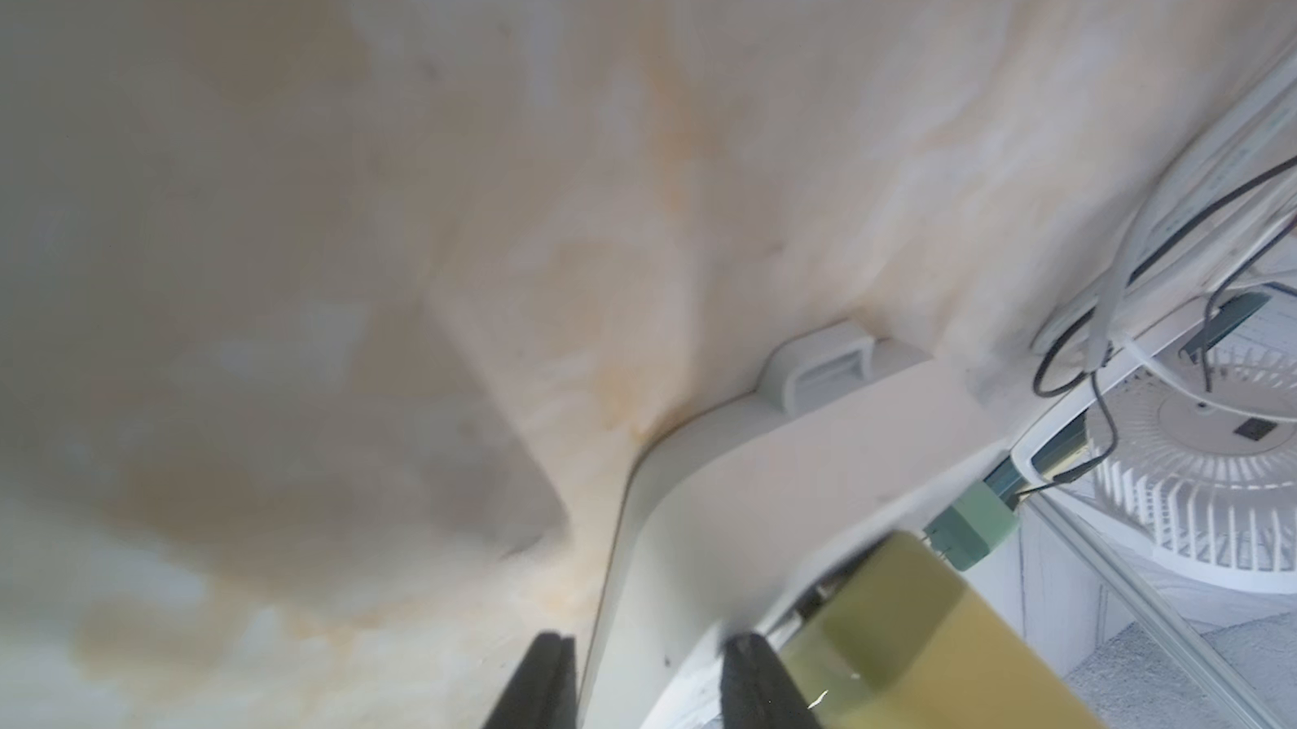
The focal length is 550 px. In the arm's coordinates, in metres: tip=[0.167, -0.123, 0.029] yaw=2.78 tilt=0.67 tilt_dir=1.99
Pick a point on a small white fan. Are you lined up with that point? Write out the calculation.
Small white fan: pixel (1261, 503)
Where the gripper would land if lowered vertically: (576, 532)
Gap right in the picture: about 0.334 m
Gap up in the picture: about -0.174 m, after correcting for the viewing angle (in raw pixels, the point is above the landing spot)
Picture right, in the arm's axes = (cos(yaw), sin(yaw)) = (cos(2.78), sin(2.78)) = (-0.935, 0.354)
Picture up, in the arm's axes = (-sin(yaw), cos(yaw)) = (-0.354, -0.935)
Move = gap right * picture right + gap up * picture up = 0.334 * (-0.935, 0.354) + (-0.174) * (-0.354, -0.935) = (-0.251, 0.281) m
New position = tip + move = (0.167, -0.123) + (-0.251, 0.281) = (-0.084, 0.158) m
Length of the move = sqrt((-0.251)^2 + 0.281^2) = 0.377 m
Lined up (within 0.02 m)? 0.377 >= 0.02, so no
